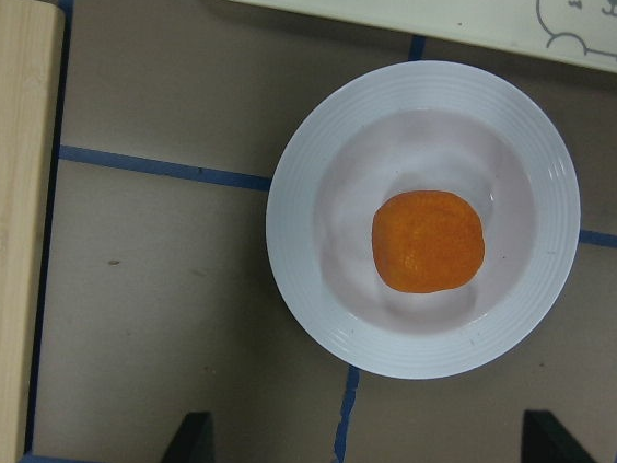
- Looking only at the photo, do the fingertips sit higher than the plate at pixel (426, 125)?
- No.
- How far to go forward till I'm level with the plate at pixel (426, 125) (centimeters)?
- 20.7 cm forward.
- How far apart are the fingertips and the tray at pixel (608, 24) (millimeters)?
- Looks like 362 mm.
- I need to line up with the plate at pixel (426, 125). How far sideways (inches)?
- About 2.3 in to the right, I think.
